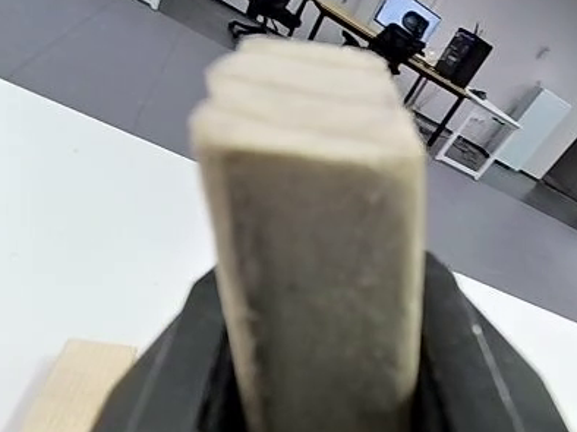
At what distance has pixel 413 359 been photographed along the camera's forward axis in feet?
0.187

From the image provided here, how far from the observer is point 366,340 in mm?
55

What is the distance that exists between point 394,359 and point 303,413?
0.047 ft

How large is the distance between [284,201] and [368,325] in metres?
0.019

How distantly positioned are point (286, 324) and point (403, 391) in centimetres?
1.9

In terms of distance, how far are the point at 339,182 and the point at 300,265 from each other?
0.011 m

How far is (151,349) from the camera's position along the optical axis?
0.061 m

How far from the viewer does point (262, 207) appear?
5.2 centimetres

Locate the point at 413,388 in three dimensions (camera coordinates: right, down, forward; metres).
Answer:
(0.017, 0.023, 0.058)

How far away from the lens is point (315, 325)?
54mm

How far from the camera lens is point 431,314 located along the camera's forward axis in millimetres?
64

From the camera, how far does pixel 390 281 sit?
53 mm

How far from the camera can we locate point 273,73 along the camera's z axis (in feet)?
0.226

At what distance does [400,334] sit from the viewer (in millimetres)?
55

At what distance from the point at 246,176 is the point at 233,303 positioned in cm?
1.6

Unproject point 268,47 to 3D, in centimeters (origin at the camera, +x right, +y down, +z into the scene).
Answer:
(-0.3, -2.9, 7.8)

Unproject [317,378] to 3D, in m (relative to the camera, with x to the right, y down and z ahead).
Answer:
(0.004, 0.021, 0.056)
